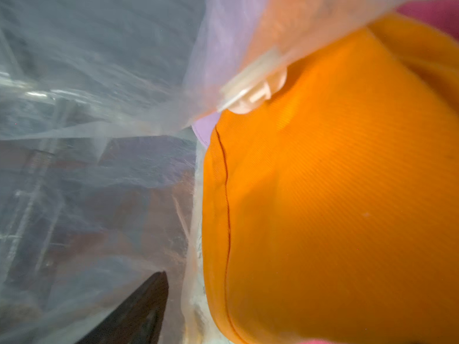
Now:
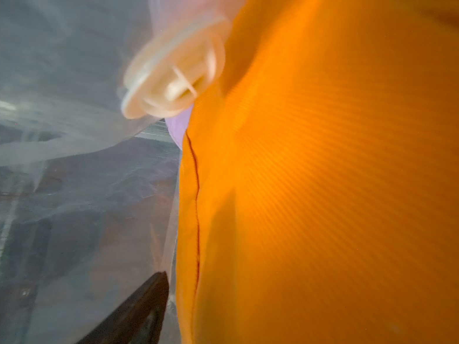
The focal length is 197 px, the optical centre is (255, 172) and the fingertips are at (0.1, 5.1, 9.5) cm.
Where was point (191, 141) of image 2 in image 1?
[221, 135]
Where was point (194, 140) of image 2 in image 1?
[223, 135]
